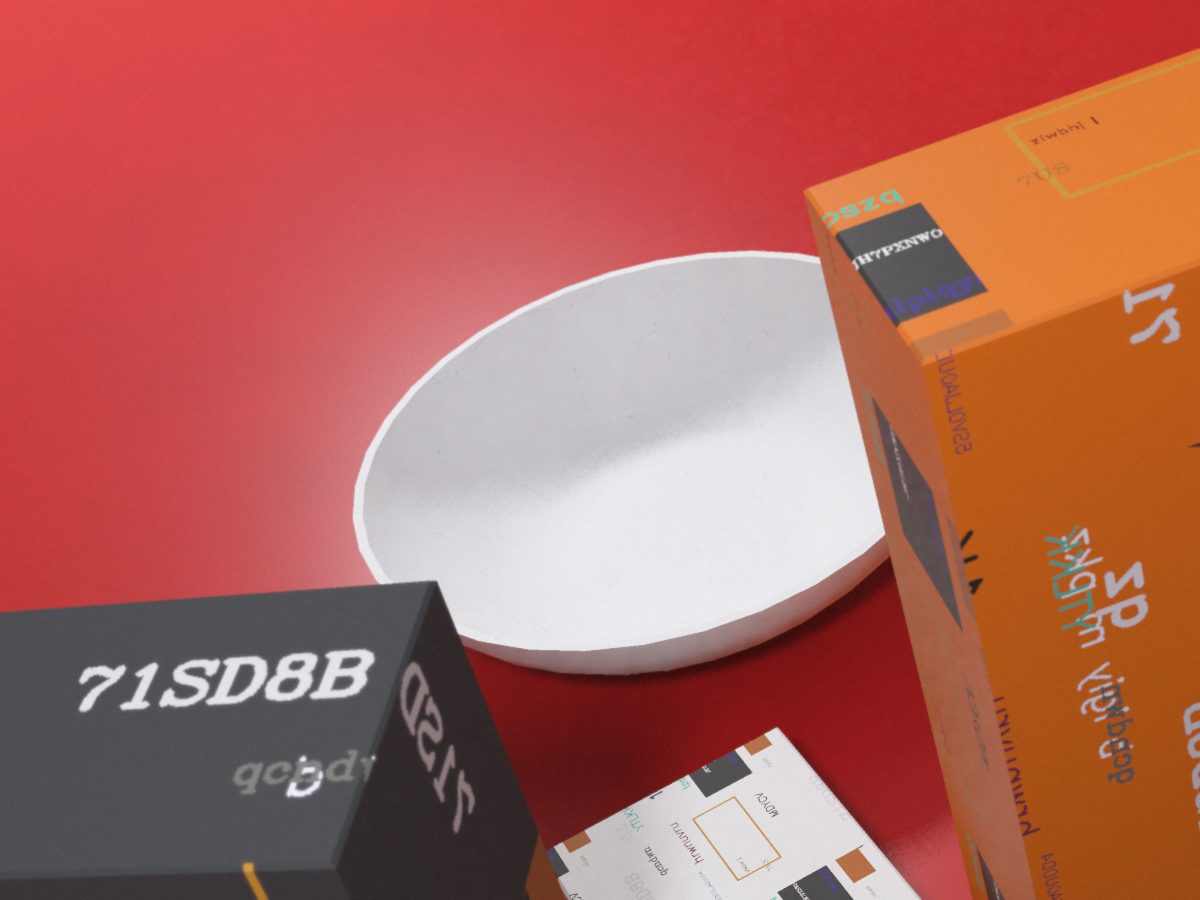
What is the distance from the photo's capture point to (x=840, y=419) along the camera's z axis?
692 mm

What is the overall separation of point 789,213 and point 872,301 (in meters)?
0.444

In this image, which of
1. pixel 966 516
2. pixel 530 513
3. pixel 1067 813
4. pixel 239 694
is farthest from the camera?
pixel 530 513

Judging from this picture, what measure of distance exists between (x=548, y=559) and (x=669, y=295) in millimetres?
103

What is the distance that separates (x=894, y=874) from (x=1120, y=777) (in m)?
0.115

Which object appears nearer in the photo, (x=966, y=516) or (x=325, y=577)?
(x=966, y=516)

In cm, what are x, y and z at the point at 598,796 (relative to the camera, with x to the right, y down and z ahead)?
(0.0, 9.5, 60.6)

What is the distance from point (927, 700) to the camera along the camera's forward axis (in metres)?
0.480

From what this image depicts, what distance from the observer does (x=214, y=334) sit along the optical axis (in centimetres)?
85.5

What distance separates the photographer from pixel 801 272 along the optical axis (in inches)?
27.86

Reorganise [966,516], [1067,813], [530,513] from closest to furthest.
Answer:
[966,516] < [1067,813] < [530,513]

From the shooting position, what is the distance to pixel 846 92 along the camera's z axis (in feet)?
2.873

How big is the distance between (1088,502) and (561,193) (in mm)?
514

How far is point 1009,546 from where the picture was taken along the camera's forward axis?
0.380m

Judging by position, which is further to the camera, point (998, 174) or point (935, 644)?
point (935, 644)

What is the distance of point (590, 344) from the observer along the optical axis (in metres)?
0.731

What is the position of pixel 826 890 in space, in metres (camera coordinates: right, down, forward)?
(0.054, 0.104, 0.524)

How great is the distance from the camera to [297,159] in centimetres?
95.3

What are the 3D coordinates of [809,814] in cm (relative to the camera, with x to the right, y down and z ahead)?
(5.2, 9.0, 54.4)

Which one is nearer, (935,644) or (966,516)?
(966,516)

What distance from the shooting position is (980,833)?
1.549 feet

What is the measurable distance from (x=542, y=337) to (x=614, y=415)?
0.115 feet

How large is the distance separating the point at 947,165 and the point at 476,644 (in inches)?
9.92
